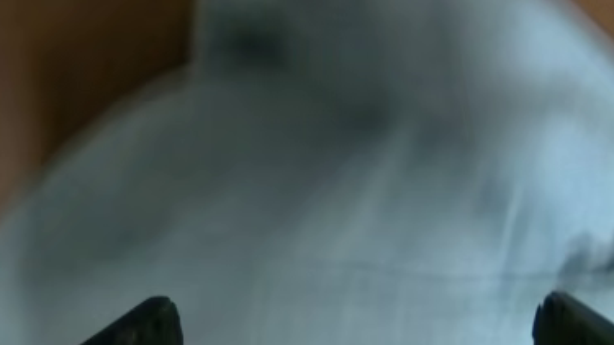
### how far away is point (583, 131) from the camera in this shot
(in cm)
around 16.8 cm

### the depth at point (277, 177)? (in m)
around 0.142 m

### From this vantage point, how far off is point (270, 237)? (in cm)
around 14.3 cm

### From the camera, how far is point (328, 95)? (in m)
around 0.144 m

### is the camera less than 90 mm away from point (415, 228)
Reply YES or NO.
NO

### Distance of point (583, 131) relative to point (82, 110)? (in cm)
around 14.9 cm

